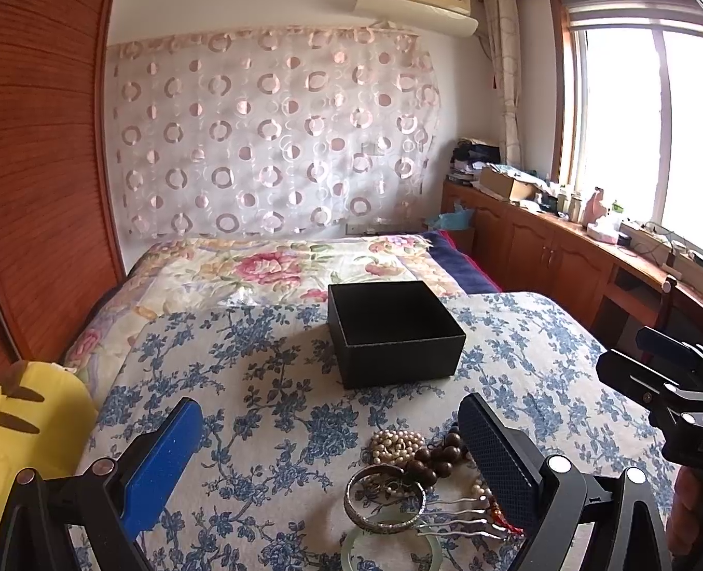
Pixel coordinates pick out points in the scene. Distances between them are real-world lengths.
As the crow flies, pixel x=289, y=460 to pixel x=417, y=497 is 4.3 in.
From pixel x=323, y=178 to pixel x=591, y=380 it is 80.8 in.
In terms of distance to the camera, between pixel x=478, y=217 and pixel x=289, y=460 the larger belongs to pixel x=478, y=217.
